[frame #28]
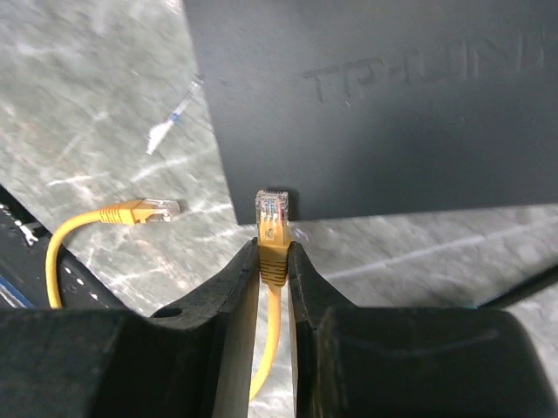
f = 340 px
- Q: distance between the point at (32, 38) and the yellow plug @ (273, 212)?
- Approximately 15.9 cm
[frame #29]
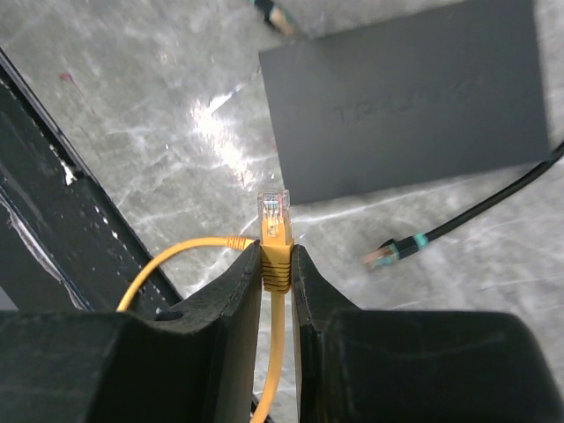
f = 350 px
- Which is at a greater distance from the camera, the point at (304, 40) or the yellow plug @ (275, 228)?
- The point at (304, 40)
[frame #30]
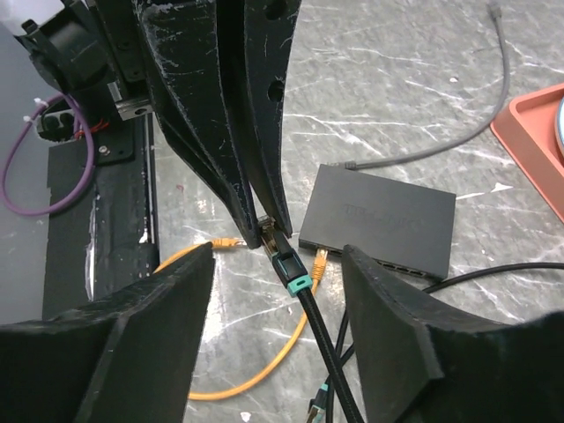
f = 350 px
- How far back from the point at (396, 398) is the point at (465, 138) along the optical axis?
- Approximately 37.4 cm
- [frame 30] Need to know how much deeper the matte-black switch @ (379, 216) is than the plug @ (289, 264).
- Approximately 21.8 cm
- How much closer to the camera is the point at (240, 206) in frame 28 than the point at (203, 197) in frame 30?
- 28.8 cm
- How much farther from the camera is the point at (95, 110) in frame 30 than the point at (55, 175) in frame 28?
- 25.1 cm
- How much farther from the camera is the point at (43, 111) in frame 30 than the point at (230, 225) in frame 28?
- 31.7 cm
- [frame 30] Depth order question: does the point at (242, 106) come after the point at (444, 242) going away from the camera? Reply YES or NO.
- NO
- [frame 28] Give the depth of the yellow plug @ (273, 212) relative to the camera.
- Approximately 12.9 cm
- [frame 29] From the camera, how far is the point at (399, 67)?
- Approximately 20.4 cm
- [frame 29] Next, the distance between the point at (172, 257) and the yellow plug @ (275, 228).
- Approximately 16.6 cm
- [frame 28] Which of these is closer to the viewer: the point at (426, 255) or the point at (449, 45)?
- The point at (449, 45)
